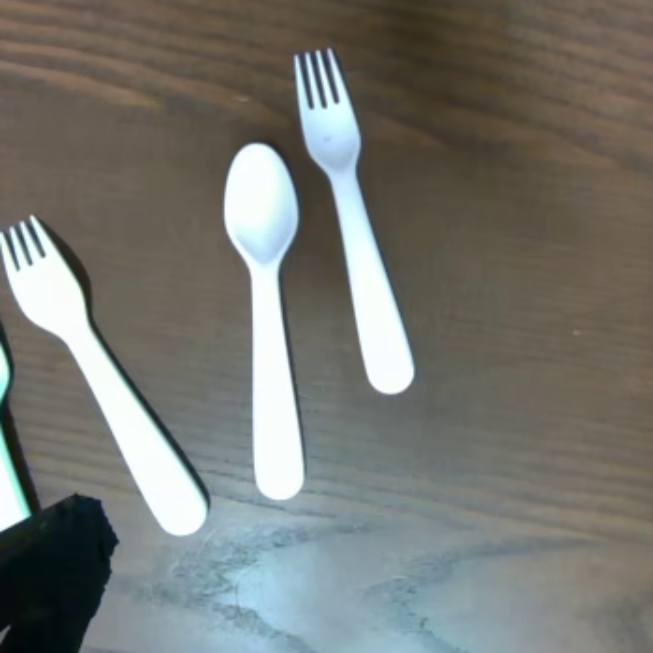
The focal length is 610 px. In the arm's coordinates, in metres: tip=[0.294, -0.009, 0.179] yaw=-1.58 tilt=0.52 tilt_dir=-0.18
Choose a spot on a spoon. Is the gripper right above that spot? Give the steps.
Spoon: at (259, 191)
Going straight down, the gripper lands at: (344, 413)
Gap right in the image: about -0.041 m
Gap up in the image: about 0.101 m
Image right, in the arm's axes = (cos(yaw), sin(yaw)) = (cos(-1.58), sin(-1.58)) = (-0.009, -1.000)
Image up, in the arm's axes = (-sin(yaw), cos(yaw)) = (1.000, -0.009)
Move = gap right * image right + gap up * image up = -0.041 * (-0.009, -1.000) + 0.101 * (1.000, -0.009) = (0.101, 0.040) m
Goal = tip + move = (0.294, -0.009) + (0.101, 0.040) = (0.395, 0.031) m
Distance to move = sqrt(0.101^2 + 0.040^2) = 0.109 m
Lined up (within 0.02 m)? 0.109 >= 0.02, so no
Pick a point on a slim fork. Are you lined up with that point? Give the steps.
Slim fork: at (326, 107)
Going straight down, the gripper lands at: (344, 413)
Gap right in the image: about -0.011 m
Gap up in the image: about 0.142 m
Image right, in the arm's axes = (cos(yaw), sin(yaw)) = (cos(-1.58), sin(-1.58)) = (-0.009, -1.000)
Image up, in the arm's axes = (-sin(yaw), cos(yaw)) = (1.000, -0.009)
Move = gap right * image right + gap up * image up = -0.011 * (-0.009, -1.000) + 0.142 * (1.000, -0.009) = (0.142, 0.010) m
Goal = tip + move = (0.294, -0.009) + (0.142, 0.010) = (0.436, 0.001) m
Distance to move = sqrt(0.142^2 + 0.010^2) = 0.142 m
Lined up (within 0.02 m)? 0.142 >= 0.02, so no
